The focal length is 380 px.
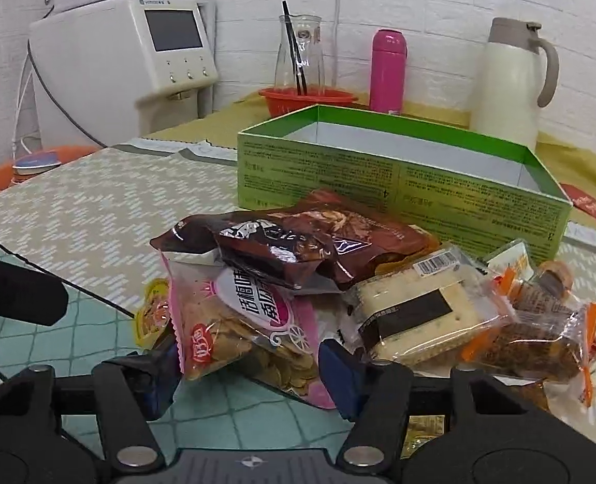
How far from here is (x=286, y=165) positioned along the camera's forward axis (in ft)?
1.031

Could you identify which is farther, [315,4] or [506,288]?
[315,4]

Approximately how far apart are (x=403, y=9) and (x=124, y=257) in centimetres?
70.0

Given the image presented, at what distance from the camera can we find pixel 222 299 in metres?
0.166

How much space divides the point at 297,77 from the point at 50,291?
25.37 inches

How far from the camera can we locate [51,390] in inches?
2.64

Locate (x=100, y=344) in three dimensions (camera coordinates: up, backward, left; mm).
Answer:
(-56, -186, 107)

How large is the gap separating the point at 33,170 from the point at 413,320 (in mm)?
769

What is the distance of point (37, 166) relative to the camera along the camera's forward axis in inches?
25.41

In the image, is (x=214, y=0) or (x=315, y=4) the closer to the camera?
(x=315, y=4)

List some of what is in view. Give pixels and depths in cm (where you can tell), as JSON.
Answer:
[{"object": "white water dispenser", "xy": [148, 53]}, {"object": "white thermos jug", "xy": [511, 84], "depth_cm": 53.7}, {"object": "pink cracker packet", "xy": [252, 327], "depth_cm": 16.3}, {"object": "clear-wrapped cracker sandwich", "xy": [418, 307]}, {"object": "green box", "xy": [402, 188], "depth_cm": 28.4}, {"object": "pink bottle", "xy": [389, 69], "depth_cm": 63.9}]

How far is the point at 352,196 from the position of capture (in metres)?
0.303

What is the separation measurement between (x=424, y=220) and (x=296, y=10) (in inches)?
25.92

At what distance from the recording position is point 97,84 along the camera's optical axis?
2.317 feet

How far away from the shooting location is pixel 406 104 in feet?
2.395

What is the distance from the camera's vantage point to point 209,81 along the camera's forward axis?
814mm

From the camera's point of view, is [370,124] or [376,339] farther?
[370,124]

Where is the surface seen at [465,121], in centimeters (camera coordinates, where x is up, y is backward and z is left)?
(23.7, -69.0, -33.7)
